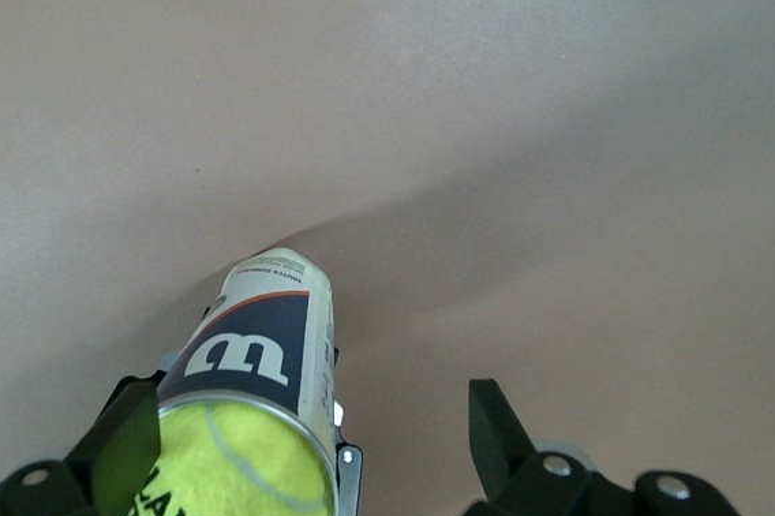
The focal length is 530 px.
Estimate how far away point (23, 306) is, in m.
0.352
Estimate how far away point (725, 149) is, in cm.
35.7
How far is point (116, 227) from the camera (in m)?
0.347
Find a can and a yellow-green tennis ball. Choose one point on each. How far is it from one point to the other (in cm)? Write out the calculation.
Can: at (259, 351), depth ≈ 18.8 cm
Yellow-green tennis ball: at (232, 462), depth ≈ 14.6 cm
Offset across the image ≈ 1.9 cm
Depth offset = 18.8 - 14.6 = 4.2 cm
Total distance = √(offset across the image² + depth offset²) = √(1.9² + 4.2²) = 4.6 cm
